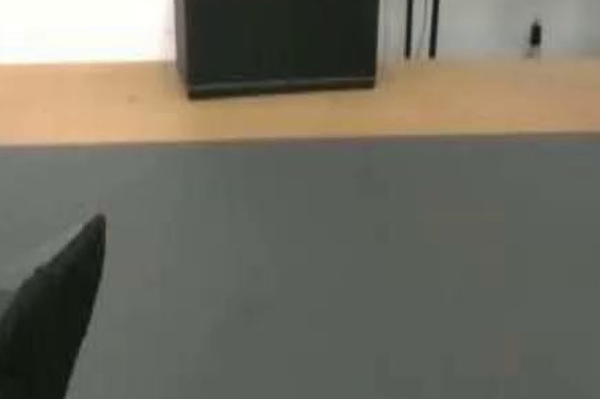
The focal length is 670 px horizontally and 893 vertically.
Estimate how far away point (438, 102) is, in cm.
67.8
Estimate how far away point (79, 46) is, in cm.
78.8
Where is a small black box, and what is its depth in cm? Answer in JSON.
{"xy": [269, 25], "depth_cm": 65.9}
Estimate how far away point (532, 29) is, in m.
3.22
